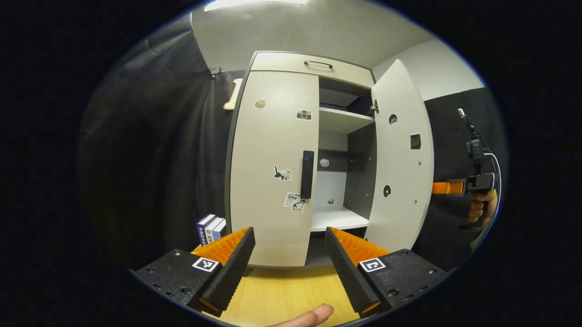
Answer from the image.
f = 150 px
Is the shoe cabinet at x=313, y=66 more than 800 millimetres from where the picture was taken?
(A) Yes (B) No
B
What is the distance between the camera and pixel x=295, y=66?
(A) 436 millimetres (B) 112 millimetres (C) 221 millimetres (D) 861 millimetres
A
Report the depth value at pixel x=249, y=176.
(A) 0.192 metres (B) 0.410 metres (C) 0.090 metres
B
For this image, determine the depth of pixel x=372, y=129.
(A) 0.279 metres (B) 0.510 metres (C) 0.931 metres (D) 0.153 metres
B
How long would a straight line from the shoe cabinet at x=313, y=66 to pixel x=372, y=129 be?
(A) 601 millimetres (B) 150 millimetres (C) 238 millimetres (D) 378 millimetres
D
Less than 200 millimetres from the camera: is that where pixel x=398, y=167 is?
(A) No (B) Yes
A
